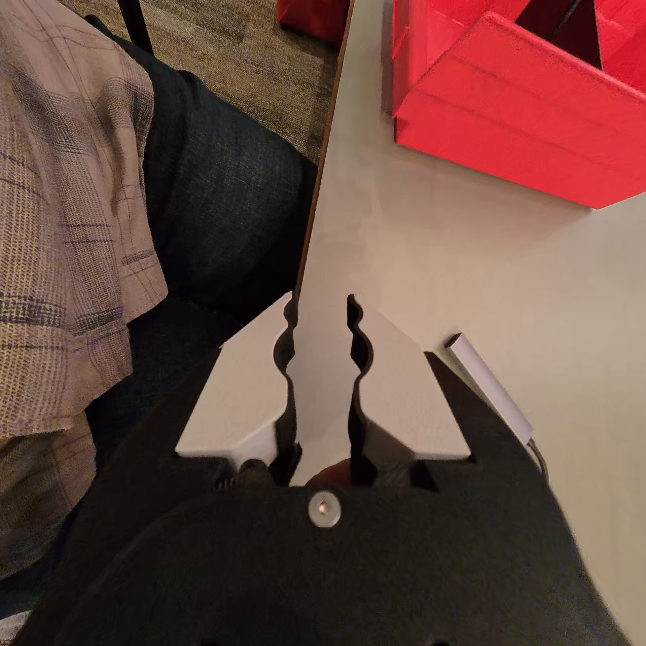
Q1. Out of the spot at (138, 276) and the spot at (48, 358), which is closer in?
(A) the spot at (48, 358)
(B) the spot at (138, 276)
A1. (A)

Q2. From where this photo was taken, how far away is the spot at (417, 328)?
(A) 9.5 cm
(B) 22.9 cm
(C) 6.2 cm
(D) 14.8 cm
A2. (B)

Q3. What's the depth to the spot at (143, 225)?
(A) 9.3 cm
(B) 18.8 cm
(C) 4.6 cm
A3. (B)

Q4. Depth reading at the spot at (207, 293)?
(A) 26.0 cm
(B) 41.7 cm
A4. (A)

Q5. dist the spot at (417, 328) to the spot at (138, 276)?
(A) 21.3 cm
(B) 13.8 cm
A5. (A)

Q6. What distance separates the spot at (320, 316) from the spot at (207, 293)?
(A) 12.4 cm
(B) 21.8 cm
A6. (A)

